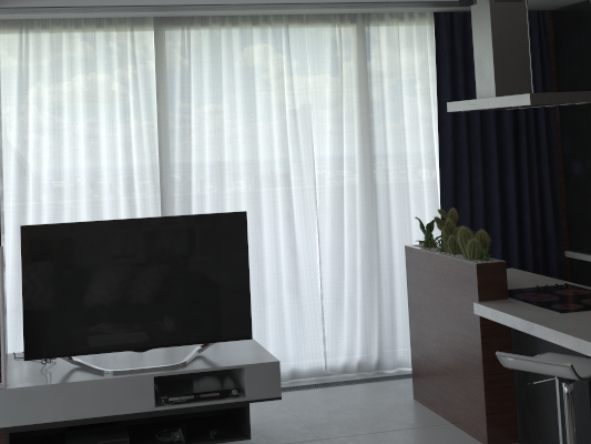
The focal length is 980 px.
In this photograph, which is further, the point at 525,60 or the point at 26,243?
the point at 525,60

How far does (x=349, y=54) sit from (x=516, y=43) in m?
1.56

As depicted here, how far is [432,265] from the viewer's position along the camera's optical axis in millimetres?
6017

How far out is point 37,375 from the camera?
5.31 metres

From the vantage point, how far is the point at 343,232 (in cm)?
703

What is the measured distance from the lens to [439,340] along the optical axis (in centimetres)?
602

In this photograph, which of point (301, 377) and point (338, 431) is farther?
point (301, 377)

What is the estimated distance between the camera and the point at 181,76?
669cm

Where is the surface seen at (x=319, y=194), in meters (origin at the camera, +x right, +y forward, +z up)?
(0.17, 7.01, 0.20)

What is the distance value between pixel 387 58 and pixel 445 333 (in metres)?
2.18

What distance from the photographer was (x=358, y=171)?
713 centimetres

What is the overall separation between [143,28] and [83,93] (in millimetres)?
608

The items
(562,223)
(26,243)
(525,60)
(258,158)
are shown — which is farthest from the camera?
(562,223)

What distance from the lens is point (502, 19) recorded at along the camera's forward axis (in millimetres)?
5705

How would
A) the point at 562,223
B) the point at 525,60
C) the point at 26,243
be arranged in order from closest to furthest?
the point at 26,243, the point at 525,60, the point at 562,223

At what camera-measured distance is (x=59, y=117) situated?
6489mm

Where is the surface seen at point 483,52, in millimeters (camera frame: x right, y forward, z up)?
(1126, 5807, 1003)

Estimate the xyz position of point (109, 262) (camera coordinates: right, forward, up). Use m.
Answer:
(-1.00, 5.34, -0.21)

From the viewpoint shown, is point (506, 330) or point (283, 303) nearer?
point (506, 330)

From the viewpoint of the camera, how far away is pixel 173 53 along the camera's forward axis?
668 centimetres

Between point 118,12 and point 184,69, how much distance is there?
2.13 ft

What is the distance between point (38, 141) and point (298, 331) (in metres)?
2.22

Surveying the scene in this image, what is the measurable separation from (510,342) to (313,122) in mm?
2225
